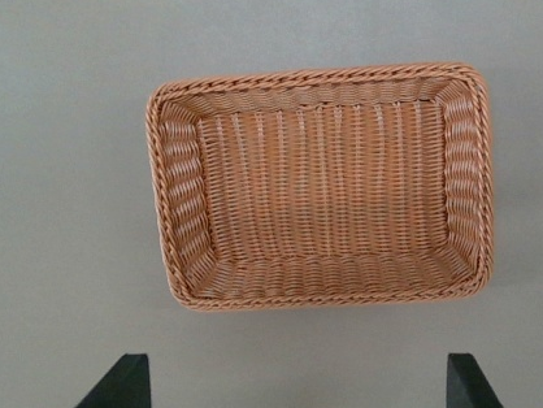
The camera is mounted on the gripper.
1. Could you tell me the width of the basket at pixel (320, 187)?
Roughly 24.0 centimetres.
